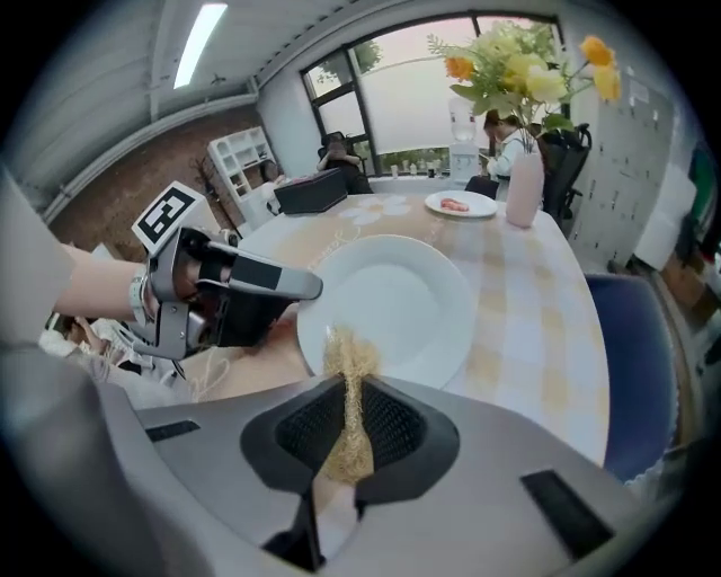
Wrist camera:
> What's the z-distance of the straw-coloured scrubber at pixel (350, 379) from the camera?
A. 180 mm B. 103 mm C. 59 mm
B. 103 mm
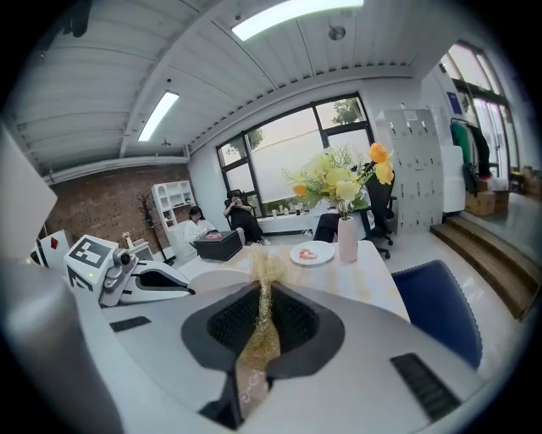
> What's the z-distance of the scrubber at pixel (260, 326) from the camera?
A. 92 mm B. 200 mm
A. 92 mm
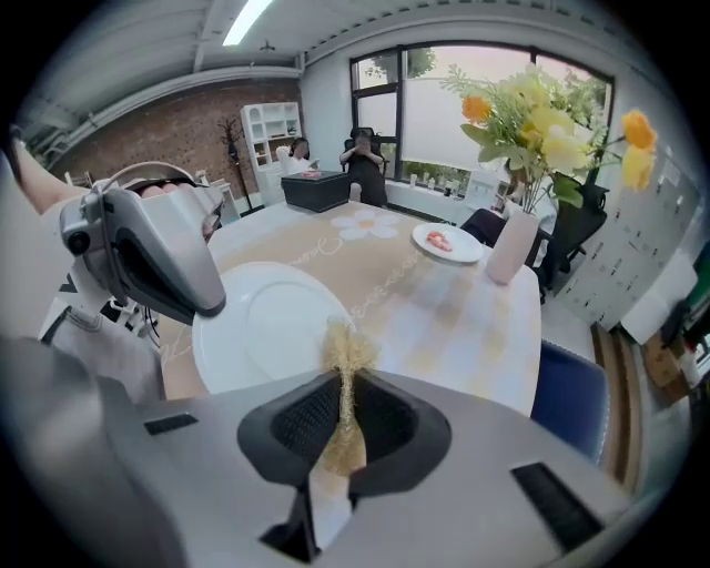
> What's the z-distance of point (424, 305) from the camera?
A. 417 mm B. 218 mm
B. 218 mm
